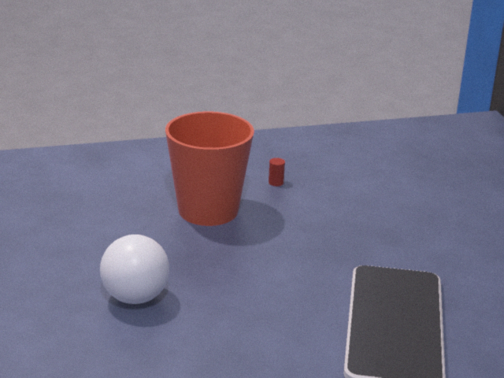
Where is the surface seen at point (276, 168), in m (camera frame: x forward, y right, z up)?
(1.007, 0.025, 0.021)

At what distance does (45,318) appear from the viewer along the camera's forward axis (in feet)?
2.644

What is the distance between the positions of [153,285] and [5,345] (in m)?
0.123

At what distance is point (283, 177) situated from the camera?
1.018 m

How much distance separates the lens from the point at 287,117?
3.111m

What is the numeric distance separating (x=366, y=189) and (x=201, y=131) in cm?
18.2

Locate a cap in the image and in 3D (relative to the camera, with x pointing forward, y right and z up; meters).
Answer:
(276, 172), at (1.009, 0.025, 0.017)

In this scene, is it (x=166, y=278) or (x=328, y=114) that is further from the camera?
(x=328, y=114)

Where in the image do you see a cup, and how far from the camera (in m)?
(209, 168), 0.904 m

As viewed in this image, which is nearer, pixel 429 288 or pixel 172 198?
pixel 429 288

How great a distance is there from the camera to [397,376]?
2.441ft

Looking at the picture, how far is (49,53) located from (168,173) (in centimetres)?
260.1

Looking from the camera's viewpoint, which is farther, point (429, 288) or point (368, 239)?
point (368, 239)

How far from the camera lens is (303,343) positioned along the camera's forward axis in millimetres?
789

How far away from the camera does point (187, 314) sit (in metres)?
0.818

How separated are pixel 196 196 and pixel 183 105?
7.434 ft

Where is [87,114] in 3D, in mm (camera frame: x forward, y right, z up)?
(3079, -508, 229)

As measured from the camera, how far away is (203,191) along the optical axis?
0.919 meters

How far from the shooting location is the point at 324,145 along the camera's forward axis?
110.5cm
